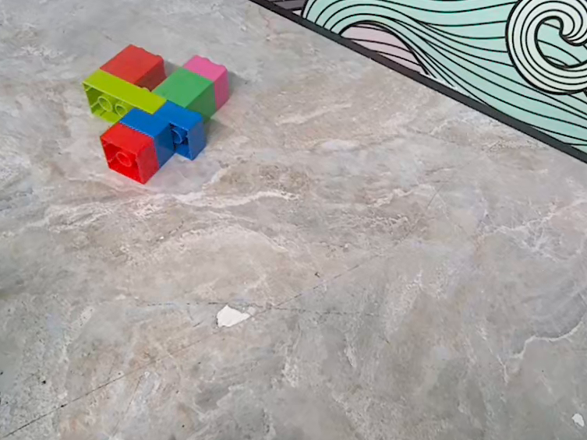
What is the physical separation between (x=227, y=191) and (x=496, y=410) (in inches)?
10.17

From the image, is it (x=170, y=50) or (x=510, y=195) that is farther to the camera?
(x=170, y=50)

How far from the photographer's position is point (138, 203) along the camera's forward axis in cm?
43.1

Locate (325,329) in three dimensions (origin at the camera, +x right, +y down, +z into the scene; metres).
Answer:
(0.026, 0.072, 0.372)

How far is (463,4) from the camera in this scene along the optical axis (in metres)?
0.52

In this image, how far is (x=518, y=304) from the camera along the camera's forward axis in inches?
15.39

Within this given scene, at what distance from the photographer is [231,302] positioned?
0.38 m

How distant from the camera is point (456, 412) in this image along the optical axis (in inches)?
13.36

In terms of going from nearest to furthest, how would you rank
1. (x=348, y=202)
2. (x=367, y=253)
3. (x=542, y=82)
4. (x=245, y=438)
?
(x=245, y=438) → (x=367, y=253) → (x=348, y=202) → (x=542, y=82)

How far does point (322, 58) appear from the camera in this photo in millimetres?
558

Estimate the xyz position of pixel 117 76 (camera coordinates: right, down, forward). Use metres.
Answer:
(-0.138, -0.110, 0.467)

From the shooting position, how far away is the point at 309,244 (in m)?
0.42

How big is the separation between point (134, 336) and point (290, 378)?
4.11 inches

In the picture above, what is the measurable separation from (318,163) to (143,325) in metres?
0.19

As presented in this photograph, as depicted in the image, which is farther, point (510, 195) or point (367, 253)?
point (510, 195)

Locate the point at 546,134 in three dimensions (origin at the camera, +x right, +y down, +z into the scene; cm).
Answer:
(28.1, -8.9, 54.2)

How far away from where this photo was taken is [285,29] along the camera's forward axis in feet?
1.91

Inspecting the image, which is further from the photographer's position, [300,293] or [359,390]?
[300,293]

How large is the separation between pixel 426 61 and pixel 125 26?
0.31 meters

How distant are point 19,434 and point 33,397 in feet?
0.07

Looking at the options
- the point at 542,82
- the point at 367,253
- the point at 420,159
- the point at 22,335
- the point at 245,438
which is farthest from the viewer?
the point at 542,82

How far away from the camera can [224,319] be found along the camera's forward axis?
0.38m

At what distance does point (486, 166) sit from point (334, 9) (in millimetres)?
252
